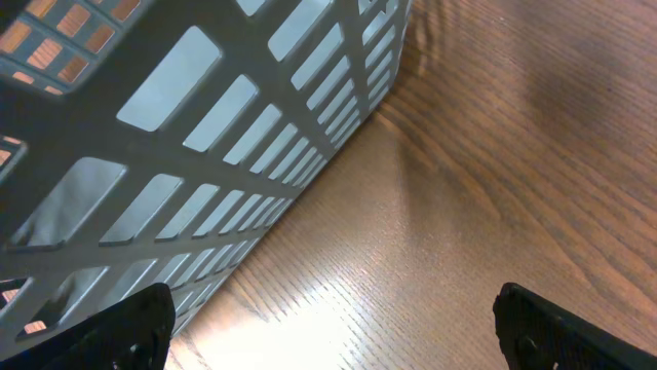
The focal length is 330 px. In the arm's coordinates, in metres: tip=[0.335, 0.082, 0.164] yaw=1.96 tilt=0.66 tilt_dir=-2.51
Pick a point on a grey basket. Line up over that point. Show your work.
Grey basket: at (181, 116)
Going straight down, the gripper lands at: (368, 268)
Gap right in the image ≈ -0.032 m
Gap up in the image ≈ 0.047 m
Image right, in the arm's axes = (cos(yaw), sin(yaw)) = (cos(1.96), sin(1.96)) = (-0.379, 0.925)
Image up, in the arm's axes = (-sin(yaw), cos(yaw)) = (-0.925, -0.379)
Move = gap right * image right + gap up * image up = -0.032 * (-0.379, 0.925) + 0.047 * (-0.925, -0.379) = (-0.031, -0.047) m
Target = tip + move = (0.335, 0.082) + (-0.031, -0.047) = (0.304, 0.035) m
Distance to move = sqrt((-0.031)^2 + (-0.047)^2) = 0.056 m
Already lined up (within 0.02 m)? 0.056 >= 0.02, so no
